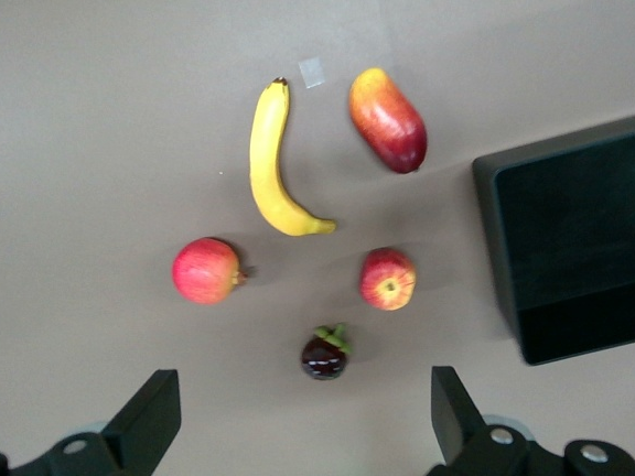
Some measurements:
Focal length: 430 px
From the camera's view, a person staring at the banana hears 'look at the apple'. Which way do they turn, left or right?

Right

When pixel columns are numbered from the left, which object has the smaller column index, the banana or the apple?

The banana

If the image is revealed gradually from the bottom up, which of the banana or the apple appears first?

The apple

